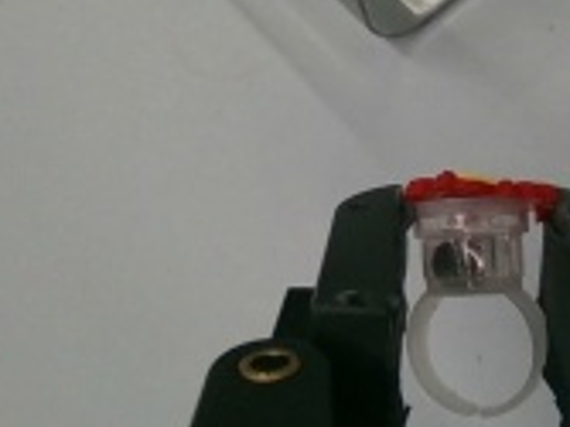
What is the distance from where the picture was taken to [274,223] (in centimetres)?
19.4

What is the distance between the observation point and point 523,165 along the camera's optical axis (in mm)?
177

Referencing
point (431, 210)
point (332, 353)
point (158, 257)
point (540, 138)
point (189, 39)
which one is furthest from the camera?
point (189, 39)

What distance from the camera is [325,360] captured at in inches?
2.65

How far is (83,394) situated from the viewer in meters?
0.19

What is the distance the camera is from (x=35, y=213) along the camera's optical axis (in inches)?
8.60

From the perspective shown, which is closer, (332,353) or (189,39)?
(332,353)

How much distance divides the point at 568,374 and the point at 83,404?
141 millimetres

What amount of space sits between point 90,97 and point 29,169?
0.03m

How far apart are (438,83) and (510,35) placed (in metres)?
0.02

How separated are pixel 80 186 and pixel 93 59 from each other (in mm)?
41

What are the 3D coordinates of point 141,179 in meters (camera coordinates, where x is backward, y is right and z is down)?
(-0.211, -0.038, -0.010)

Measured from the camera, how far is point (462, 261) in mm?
92

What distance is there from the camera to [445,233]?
0.303 ft

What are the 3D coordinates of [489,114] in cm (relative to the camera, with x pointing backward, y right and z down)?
(-18.5, 5.3, -2.6)

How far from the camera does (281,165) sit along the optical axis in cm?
19.9

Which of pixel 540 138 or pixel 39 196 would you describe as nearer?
pixel 540 138
